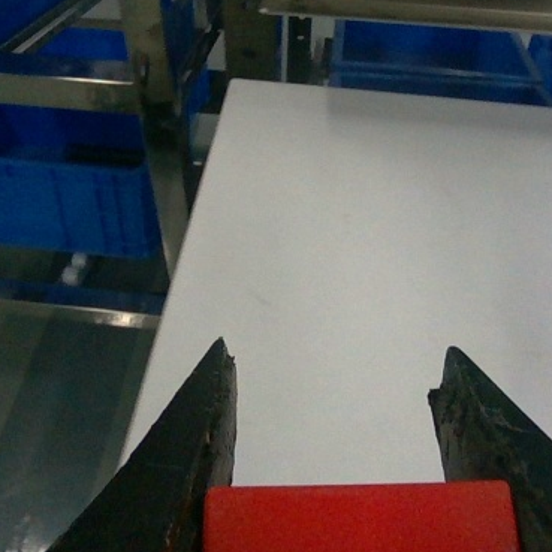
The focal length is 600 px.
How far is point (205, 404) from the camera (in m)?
0.079
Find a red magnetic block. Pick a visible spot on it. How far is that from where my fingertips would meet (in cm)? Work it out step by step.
Where the fingertips would meet: at (334, 365), depth ≈ 10.1 cm
Red magnetic block: at (359, 530), depth ≈ 6.3 cm
Ahead = object depth - fingertip depth = 6.3 - 10.1 = -3.8 cm
Right of the fingertips ≈ -0.1 cm
Down from the fingertips ≈ 0.9 cm
Distance = √(ahead² + right² + down²) = √((-3.8)² + (-0.1)² + 0.9²) = 3.9 cm
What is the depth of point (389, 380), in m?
0.304
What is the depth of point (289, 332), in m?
0.321
